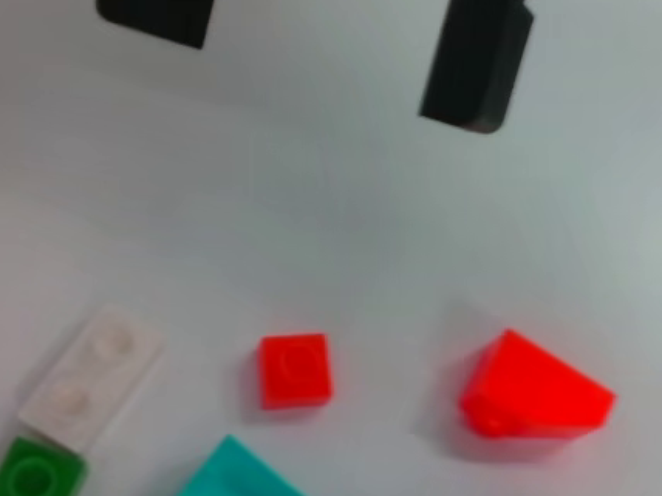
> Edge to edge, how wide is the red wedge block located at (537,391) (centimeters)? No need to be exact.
3
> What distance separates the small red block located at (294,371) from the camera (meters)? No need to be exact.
0.22
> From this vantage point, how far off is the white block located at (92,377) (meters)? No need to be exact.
0.21
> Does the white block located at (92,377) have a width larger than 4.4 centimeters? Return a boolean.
False
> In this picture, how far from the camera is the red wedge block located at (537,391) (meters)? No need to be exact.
0.23
